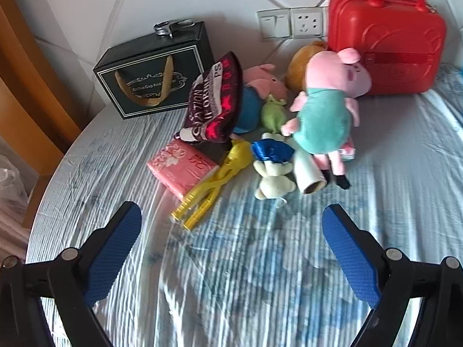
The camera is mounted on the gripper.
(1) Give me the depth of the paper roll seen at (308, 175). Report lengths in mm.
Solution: Roughly 364 mm.
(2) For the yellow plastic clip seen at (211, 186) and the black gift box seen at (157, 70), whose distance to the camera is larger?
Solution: the black gift box
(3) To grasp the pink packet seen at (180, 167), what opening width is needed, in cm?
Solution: It's about 9.0 cm across.
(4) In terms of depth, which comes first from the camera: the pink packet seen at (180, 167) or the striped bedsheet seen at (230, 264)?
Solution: The striped bedsheet, by the look of it.
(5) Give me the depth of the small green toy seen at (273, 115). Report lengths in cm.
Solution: I'd estimate 43.8 cm.
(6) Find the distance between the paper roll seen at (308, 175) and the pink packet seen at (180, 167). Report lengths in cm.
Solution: That's roughly 21.7 cm.
